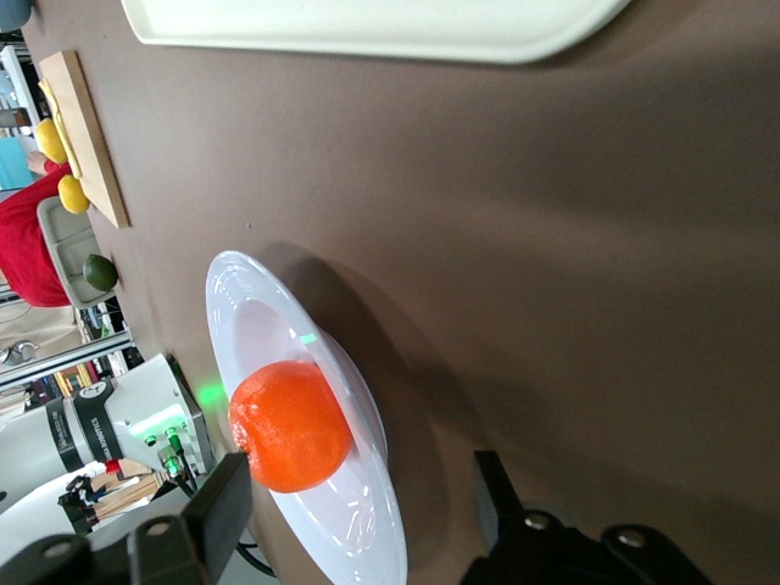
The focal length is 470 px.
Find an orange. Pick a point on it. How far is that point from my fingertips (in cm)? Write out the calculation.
Where the fingertips would meet: pixel (361, 466), depth ≈ 16.4 cm
Orange: pixel (288, 423), depth ≈ 24.1 cm
Forward = object depth − fingertip depth = 24.1 − 16.4 = 7.7 cm
Right of the fingertips ≈ -4.3 cm
Down from the fingertips ≈ 0.6 cm
Straight-line distance = √(forward² + right² + down²) = √(7.7² + (-4.3)² + 0.6²) = 8.8 cm
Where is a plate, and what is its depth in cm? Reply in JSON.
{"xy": [345, 521], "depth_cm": 29.0}
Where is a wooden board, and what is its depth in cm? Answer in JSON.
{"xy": [61, 70], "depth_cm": 65.0}
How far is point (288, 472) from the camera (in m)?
0.245
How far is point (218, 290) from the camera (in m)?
0.294
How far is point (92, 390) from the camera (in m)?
0.713
